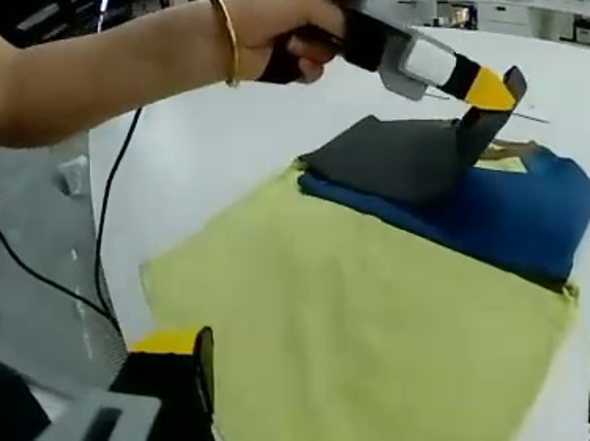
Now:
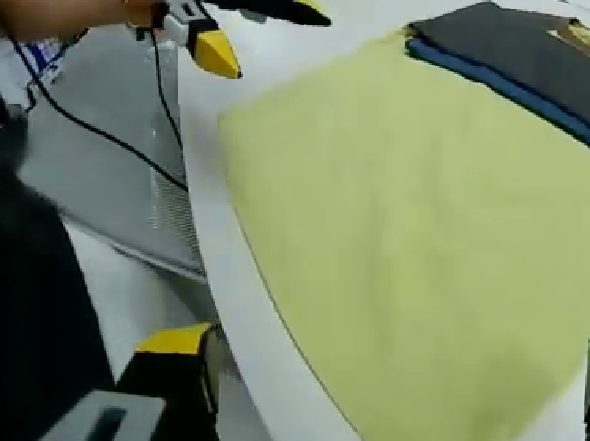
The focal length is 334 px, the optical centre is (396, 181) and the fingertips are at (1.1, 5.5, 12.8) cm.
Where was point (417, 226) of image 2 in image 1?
[334, 368]
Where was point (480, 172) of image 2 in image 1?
[379, 309]
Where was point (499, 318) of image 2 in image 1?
[420, 431]
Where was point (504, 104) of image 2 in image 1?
[394, 234]
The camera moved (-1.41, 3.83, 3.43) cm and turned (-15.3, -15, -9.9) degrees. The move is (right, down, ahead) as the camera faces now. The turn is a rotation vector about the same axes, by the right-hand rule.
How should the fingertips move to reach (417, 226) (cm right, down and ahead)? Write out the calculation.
In image 1: (334, 368)
Lens distortion: too large to triangulate
Estimated depth ~ 19.8 cm
Right of the camera = (x - centre x) * depth / focal length = (417 - 396) * 19.8 / 334 = 1.2 cm
Down from the camera = (y - centre y) * depth / focal length = (226 - 181) * 19.8 / 334 = 2.7 cm
From the fingertips = (right, down, depth) - fingertips = (1.2, 2.7, 19.8) - (1.1, 5.5, 12.8) = (0.1, -2.8, 7.0) cm
Between the fingers? no
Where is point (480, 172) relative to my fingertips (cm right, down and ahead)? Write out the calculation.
In image 1: (379, 309)
Lens distortion: too large to triangulate
Estimated depth ~ 21.8 cm
Right of the camera = (x - centre x) * depth / focal length = (480 - 396) * 21.8 / 334 = 5.5 cm
Down from the camera = (y - centre y) * depth / focal length = (172 - 181) * 21.8 / 334 = -0.6 cm
From the fingertips = (right, down, depth) - fingertips = (5.5, -0.6, 21.8) - (1.1, 5.5, 12.8) = (4.4, -6.1, 9.0) cm
Between the fingers? no
